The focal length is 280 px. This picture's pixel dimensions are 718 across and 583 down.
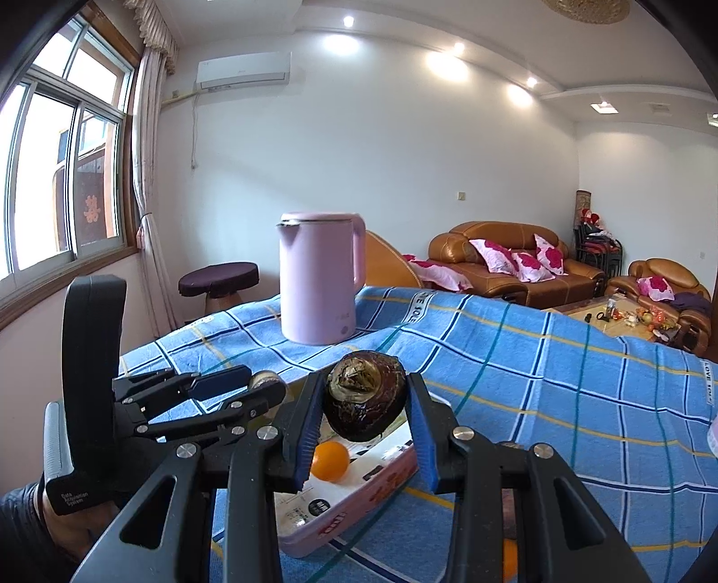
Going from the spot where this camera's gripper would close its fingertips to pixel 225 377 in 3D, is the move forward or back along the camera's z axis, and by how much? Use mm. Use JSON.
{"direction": "forward", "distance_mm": 60}

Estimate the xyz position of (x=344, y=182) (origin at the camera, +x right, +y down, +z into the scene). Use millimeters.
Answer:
(-148, -1084, 2179)

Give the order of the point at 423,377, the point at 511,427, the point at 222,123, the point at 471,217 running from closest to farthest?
the point at 511,427 → the point at 423,377 → the point at 222,123 → the point at 471,217

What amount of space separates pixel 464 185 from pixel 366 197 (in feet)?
3.545

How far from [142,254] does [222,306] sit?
77.0 centimetres

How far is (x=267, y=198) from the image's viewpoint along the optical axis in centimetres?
203.4

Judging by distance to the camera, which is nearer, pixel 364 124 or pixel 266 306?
pixel 266 306

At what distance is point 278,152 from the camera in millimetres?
1926

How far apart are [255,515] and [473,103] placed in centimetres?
337.7

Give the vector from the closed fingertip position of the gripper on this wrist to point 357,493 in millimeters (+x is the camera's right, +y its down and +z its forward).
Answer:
(-4, 93, 33)

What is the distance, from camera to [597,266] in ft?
8.434

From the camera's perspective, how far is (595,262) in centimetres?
259.1

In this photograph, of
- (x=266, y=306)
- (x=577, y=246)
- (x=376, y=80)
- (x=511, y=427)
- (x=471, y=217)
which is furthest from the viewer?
(x=577, y=246)

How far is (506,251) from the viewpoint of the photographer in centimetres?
218.3

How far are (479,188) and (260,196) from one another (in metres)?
2.174

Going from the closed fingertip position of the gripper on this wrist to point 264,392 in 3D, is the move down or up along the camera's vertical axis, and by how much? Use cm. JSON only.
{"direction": "down", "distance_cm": 2.1}

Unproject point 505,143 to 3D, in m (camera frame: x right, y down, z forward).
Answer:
(1.659, -1.927, 2.459)

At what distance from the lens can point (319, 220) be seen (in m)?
0.393

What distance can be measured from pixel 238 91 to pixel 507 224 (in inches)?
114.70

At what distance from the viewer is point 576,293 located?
7.015 feet

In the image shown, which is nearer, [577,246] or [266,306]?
[266,306]

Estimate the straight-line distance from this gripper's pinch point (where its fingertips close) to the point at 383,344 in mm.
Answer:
302

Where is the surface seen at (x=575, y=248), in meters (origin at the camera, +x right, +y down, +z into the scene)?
(2.988, -0.845, 2.931)

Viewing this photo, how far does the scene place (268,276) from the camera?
88.51 inches

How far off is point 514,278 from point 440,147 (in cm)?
144.9

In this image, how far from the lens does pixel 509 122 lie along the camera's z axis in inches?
93.84
